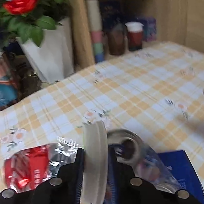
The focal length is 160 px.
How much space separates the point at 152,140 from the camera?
0.261 meters

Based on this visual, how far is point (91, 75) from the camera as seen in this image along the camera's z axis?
1.494 feet

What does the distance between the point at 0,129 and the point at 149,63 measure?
474mm

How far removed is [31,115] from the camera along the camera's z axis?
1.148 ft

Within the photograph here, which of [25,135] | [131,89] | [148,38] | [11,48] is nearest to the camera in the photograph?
[25,135]

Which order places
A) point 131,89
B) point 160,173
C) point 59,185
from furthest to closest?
point 131,89
point 160,173
point 59,185

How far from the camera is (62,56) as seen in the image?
455 millimetres

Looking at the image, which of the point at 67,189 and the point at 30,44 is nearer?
the point at 67,189

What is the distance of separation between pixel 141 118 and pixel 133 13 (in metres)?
0.687

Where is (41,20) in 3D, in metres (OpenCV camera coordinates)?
(-0.135, -0.186, 0.305)

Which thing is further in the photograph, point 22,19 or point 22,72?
point 22,72

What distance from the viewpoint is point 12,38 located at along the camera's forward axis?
35.3cm

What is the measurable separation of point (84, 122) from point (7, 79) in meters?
0.256

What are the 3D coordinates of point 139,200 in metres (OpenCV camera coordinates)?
(0.019, 0.047, 0.064)

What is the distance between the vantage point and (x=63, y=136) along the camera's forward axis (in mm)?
292

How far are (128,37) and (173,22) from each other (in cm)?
23.9

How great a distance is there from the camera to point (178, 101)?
0.332 meters

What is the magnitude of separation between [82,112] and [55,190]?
0.271 m

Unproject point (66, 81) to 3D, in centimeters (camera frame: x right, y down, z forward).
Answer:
(-10.1, -6.0, 44.8)

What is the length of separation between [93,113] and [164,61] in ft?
1.043

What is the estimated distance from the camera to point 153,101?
1.115 ft

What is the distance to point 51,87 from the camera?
434 mm

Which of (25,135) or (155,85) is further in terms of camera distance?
(155,85)
